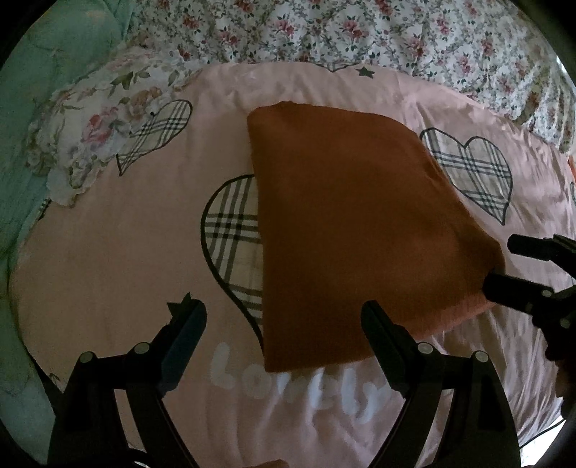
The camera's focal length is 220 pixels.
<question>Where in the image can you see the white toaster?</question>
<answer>not in the image</answer>
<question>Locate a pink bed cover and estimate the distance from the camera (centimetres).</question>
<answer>(126, 252), 22.3 cm</answer>
